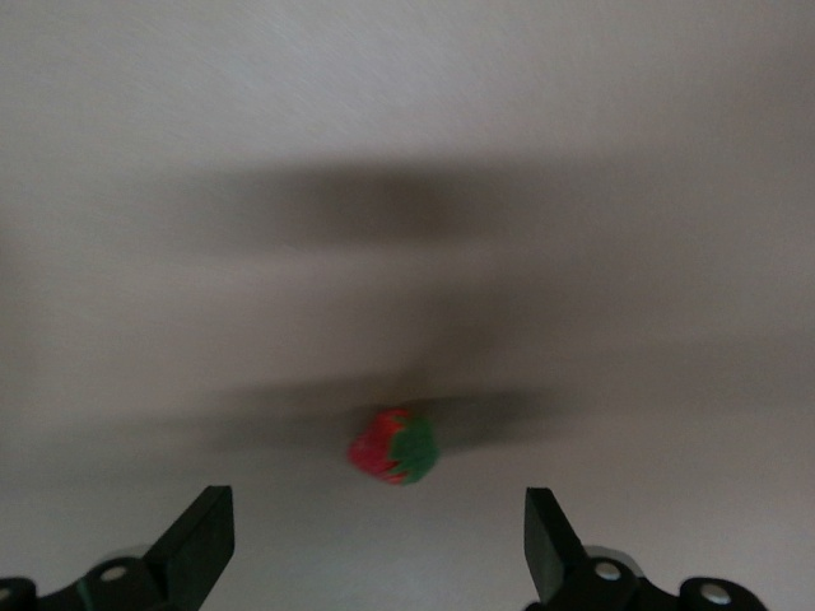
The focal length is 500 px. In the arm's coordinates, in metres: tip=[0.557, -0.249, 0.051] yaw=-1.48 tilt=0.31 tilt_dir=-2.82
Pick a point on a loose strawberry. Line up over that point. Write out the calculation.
Loose strawberry: pixel (394, 446)
Spot straight below the gripper: (378, 413)
Gap right in the image ≈ 0.005 m
Gap up in the image ≈ -0.007 m
Image right, in the arm's axes = (cos(yaw), sin(yaw)) = (cos(-1.48), sin(-1.48)) = (0.091, -0.996)
Image up, in the arm's axes = (-sin(yaw), cos(yaw)) = (0.996, 0.091)
Move = gap right × image right + gap up × image up = 0.005 × (0.091, -0.996) + (-0.007) × (0.996, 0.091) = (-0.007, -0.006) m
Goal = tip + move = (0.557, -0.249) + (-0.007, -0.006) = (0.550, -0.255) m
Distance to move = √((-0.007)² + (-0.006)²) = 0.009 m
Lined up to begin with (within 0.02 m)? 0.009 < 0.02, so yes
